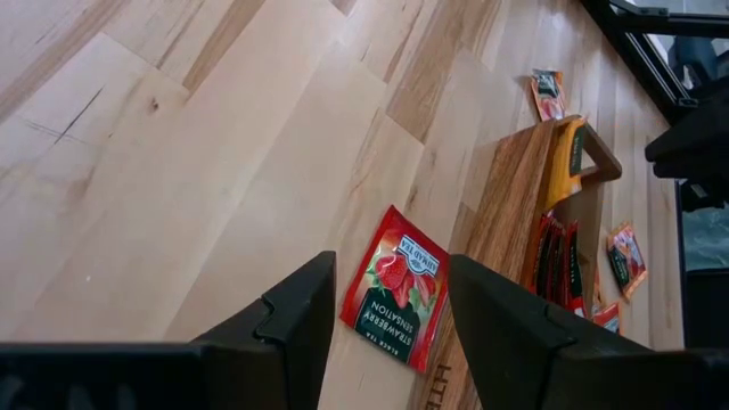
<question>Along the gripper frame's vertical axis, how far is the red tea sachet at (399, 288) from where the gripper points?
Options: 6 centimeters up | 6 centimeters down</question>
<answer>6 centimeters down</answer>
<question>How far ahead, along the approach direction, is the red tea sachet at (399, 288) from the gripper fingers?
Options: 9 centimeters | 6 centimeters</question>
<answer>9 centimeters</answer>
